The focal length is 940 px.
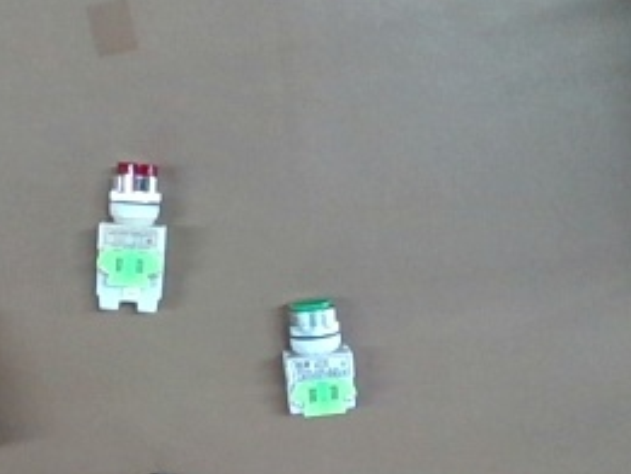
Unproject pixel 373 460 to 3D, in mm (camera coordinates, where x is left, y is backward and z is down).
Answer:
(-33, -561, 133)

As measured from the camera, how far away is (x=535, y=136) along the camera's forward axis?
1.846ft

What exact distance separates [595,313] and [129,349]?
27.1 cm

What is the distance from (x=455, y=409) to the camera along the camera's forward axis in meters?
0.565

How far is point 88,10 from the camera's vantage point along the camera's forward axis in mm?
525

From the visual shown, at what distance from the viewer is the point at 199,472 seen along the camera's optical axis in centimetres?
54.8

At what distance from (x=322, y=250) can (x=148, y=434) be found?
149 millimetres

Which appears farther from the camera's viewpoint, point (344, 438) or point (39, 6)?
point (344, 438)

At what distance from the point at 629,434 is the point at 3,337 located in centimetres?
37.3

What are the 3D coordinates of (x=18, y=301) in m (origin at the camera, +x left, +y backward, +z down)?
(0.174, -0.529, 0.037)

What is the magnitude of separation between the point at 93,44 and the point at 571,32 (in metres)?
0.267

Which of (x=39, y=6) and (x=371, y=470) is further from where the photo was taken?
(x=371, y=470)

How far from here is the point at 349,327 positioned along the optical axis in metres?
0.555

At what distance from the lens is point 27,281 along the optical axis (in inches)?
20.82

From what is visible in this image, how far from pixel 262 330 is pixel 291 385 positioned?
0.040 meters

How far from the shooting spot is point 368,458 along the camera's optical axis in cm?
56.1

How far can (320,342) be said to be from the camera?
530 mm

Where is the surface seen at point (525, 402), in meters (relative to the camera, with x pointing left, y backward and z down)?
(-0.121, -0.571, 0.098)

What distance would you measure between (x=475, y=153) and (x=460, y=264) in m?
0.063

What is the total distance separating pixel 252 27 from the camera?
53.8 centimetres
